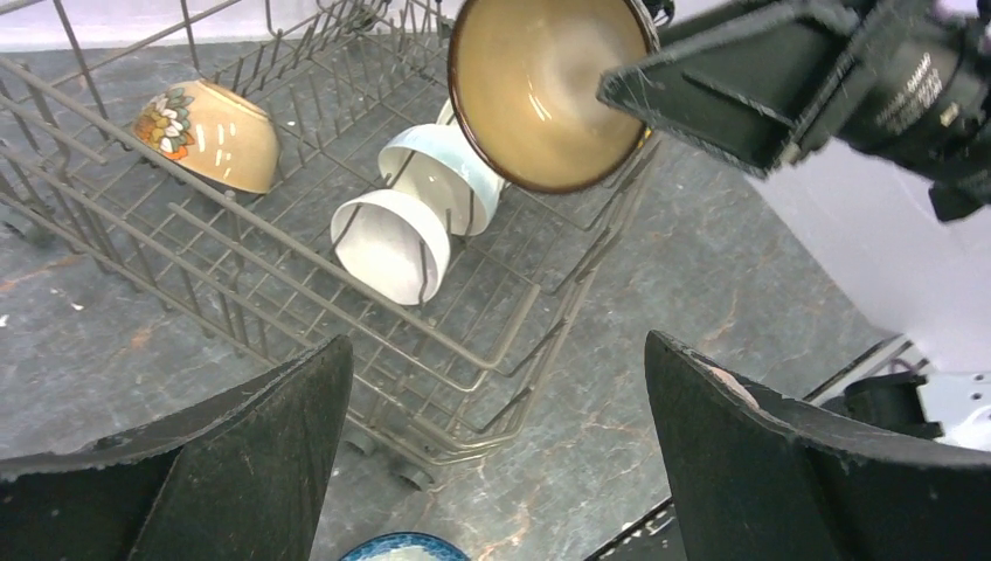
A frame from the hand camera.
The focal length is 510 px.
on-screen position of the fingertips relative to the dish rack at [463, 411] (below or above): above
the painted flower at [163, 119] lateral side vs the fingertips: left
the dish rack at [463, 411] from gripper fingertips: 34 centimetres
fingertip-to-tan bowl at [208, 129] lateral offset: 23 centimetres left
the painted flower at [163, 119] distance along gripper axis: 27 centimetres
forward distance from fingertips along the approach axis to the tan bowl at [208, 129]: 27 centimetres
